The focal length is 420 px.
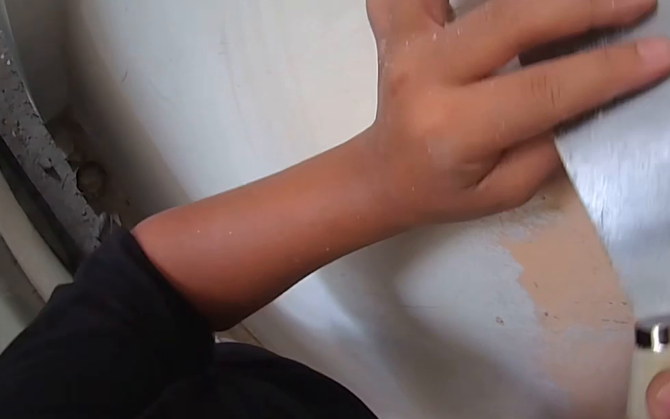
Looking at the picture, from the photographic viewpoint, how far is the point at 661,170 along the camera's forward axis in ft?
0.328

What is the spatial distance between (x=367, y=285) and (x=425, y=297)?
0.077m

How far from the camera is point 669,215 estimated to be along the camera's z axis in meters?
0.098

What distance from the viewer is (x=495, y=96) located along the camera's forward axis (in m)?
0.124

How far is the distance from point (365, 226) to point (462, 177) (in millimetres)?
71

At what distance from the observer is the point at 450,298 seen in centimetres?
33.8

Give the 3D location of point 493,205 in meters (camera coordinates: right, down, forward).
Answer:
(0.062, -0.001, 0.157)

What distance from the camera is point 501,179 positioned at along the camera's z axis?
0.151 meters

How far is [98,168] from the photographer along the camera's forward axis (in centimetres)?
126.0

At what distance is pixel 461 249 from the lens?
285 millimetres

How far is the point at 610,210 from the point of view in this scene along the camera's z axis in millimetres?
115

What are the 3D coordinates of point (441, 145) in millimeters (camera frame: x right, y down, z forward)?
(36, -22, 138)

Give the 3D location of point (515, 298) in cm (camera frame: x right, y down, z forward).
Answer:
(12.9, 6.6, 28.0)

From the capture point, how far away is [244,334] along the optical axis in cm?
129.4

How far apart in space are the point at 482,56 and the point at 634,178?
6.4 centimetres
